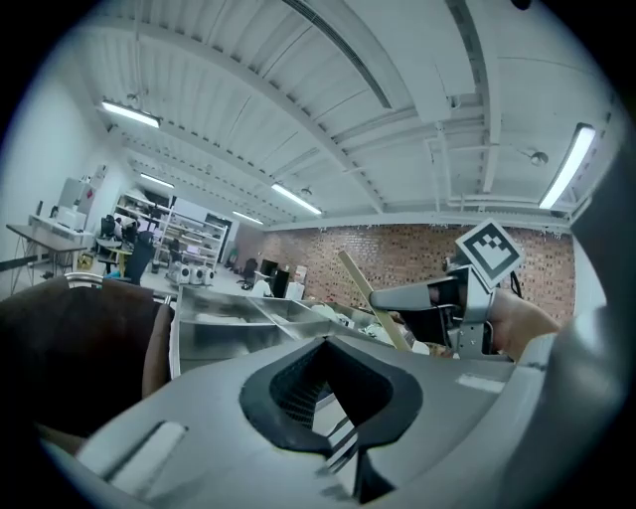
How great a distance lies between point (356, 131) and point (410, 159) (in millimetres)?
791

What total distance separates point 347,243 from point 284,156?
79.06 inches

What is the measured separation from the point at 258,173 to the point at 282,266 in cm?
262.8

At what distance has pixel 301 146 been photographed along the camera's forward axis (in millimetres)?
1881

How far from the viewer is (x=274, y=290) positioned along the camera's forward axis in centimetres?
360.0

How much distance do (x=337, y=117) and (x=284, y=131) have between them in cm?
74.8

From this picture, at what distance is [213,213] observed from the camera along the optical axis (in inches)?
170.30

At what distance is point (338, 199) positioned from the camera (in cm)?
301.6

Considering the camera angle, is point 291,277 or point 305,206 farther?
point 291,277

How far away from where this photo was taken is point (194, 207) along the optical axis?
392.0 cm

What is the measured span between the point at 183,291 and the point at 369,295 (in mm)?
473

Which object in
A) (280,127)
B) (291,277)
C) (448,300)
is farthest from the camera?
(291,277)

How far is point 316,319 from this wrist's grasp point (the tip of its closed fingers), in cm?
43.9

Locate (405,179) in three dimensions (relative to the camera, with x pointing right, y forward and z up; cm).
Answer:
(130.4, 194.4, 113.0)

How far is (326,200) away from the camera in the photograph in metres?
3.176

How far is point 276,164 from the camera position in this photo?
238.4 centimetres

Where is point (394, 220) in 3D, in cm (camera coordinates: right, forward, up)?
(135.7, 253.5, 62.1)

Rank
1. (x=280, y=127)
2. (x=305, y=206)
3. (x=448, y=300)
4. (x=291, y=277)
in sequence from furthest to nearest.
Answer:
(x=291, y=277) > (x=305, y=206) > (x=280, y=127) > (x=448, y=300)

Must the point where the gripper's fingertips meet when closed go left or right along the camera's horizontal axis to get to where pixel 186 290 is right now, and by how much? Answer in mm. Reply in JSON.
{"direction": "left", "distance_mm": 387}

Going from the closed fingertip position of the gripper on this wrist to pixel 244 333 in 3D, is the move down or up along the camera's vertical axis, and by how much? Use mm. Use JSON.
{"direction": "down", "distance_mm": 108}

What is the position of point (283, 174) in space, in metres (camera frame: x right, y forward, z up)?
(-0.682, 2.626, 1.525)

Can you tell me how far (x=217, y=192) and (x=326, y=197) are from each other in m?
3.392

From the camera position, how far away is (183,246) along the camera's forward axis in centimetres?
350.0

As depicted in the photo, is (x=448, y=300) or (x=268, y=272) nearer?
(x=448, y=300)

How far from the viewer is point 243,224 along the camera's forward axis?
199.80 inches

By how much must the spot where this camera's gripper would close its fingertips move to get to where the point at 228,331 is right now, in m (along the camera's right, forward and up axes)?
(-0.180, 0.128, -0.092)

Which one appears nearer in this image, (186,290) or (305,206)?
(186,290)
